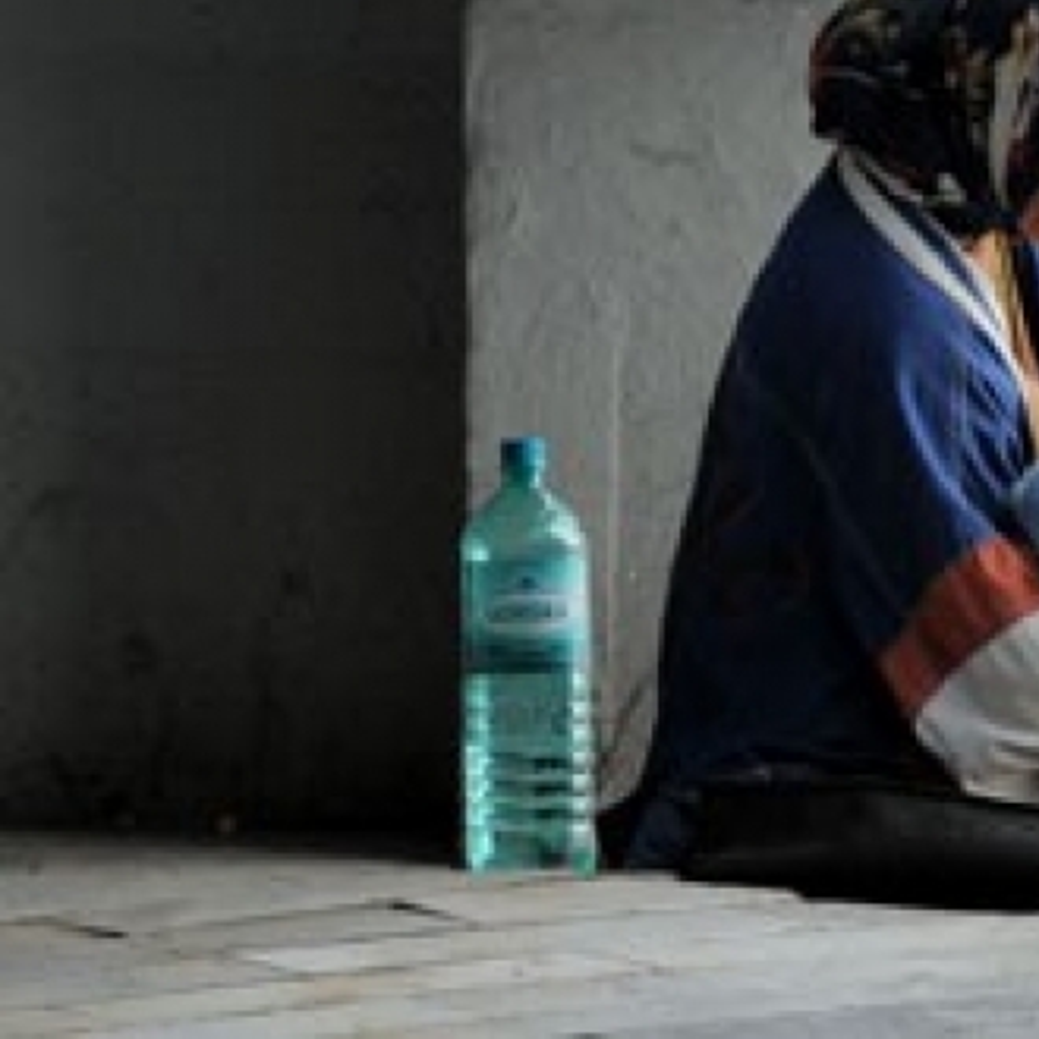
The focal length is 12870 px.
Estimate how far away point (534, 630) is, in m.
11.359
